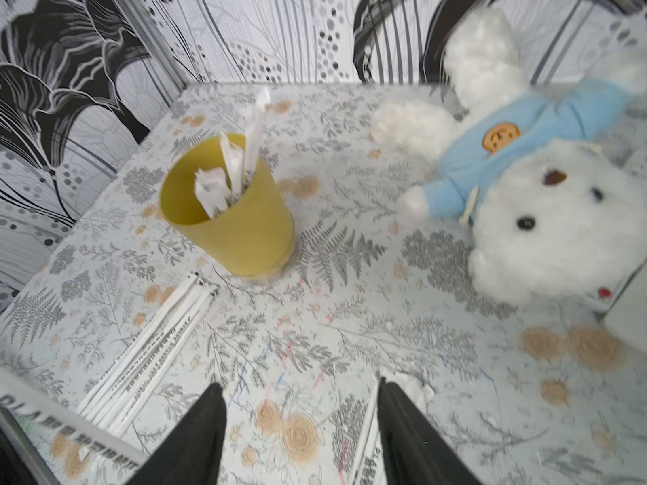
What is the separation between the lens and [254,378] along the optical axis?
1.041 ft

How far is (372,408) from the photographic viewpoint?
0.904 feet

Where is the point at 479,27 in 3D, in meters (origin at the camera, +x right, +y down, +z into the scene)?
(0.177, -0.230, 0.327)

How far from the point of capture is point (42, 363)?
39.4 cm

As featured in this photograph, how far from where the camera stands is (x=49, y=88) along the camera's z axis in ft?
1.685

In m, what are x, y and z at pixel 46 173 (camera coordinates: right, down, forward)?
(-0.601, -0.139, 0.540)

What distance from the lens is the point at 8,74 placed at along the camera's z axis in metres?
0.459

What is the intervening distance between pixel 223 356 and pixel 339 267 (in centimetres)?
18.2

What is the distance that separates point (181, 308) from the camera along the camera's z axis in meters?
0.379

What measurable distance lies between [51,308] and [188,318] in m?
0.304

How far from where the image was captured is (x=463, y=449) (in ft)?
0.827

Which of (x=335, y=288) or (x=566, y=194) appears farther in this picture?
(x=335, y=288)

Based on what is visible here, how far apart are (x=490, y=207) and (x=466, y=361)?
0.143 metres

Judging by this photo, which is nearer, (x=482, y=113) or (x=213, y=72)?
(x=482, y=113)

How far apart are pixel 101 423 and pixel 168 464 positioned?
0.406m

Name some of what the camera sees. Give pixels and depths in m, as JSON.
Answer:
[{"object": "mustard-yellow storage container", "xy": [228, 226], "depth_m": 0.249}]

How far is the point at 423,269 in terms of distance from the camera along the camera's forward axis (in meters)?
0.335

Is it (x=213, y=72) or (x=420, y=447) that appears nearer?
(x=420, y=447)
